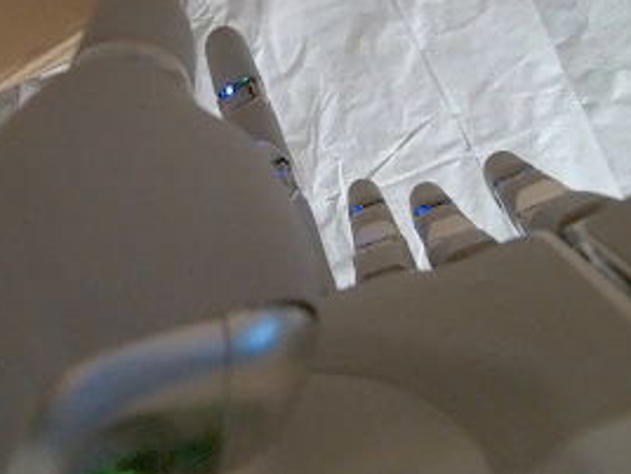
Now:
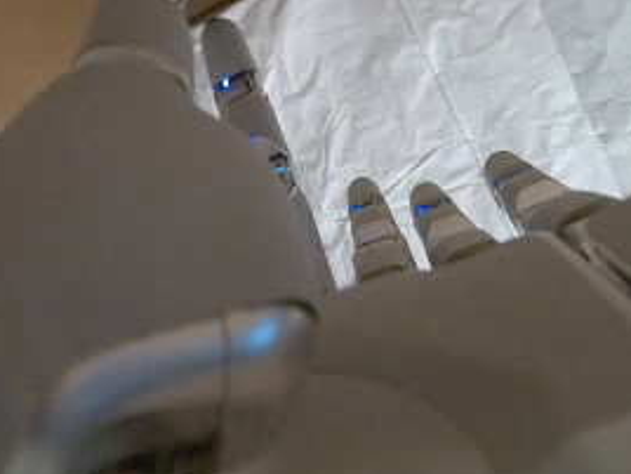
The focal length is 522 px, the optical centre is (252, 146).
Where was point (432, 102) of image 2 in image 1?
[418, 78]
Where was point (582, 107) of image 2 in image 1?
[566, 78]
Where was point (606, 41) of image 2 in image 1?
[588, 11]
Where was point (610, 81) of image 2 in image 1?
[593, 51]
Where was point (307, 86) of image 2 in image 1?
[295, 65]
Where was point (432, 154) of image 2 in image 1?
[419, 130]
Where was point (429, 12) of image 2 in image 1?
out of view
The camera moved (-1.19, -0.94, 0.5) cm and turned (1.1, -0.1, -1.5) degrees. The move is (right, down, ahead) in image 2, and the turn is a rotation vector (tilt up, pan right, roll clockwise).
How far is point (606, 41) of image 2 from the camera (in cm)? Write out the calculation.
Same point in image 1: (588, 11)
Lens distortion: small, but non-square pixels can throw off triangulation
Estimated depth ≈ 51.4 cm
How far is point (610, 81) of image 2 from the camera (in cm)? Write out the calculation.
Same point in image 1: (593, 51)
Lens distortion: small, but non-square pixels can throw off triangulation
Estimated depth ≈ 52.5 cm
